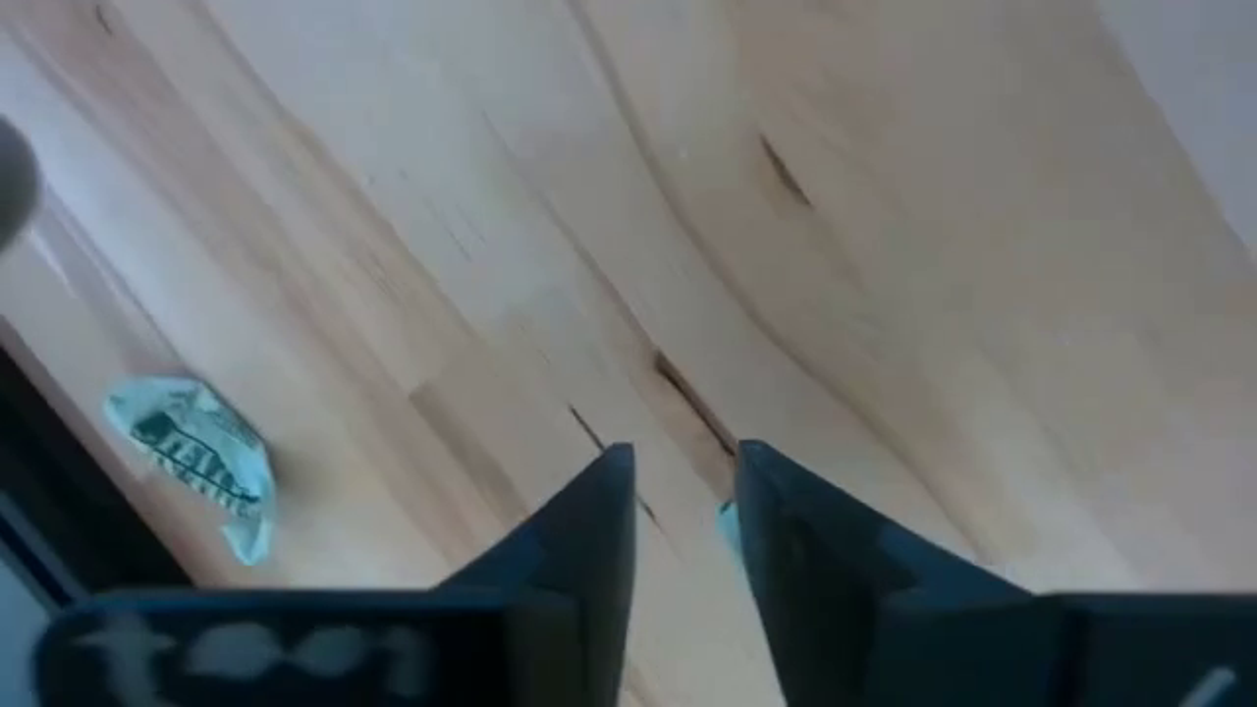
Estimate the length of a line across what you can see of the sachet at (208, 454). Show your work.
True size ≈ 4.5 cm
Endpoints: (136, 377), (272, 522)
Size in the image = √((272 - 136)² + (522 - 377)²) = 199 px
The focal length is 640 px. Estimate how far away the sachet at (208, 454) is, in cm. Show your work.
Depth = focal length × true size / size in the image = 640 × 4.5 / 199 = 14.5 cm
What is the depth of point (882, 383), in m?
0.11
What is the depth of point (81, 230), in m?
0.14
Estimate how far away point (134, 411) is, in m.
0.14
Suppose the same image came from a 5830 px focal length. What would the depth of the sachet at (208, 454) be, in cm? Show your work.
Depth = focal length × true size / size in the image = 5830 × 4.5 / 199 = 131.8 cm
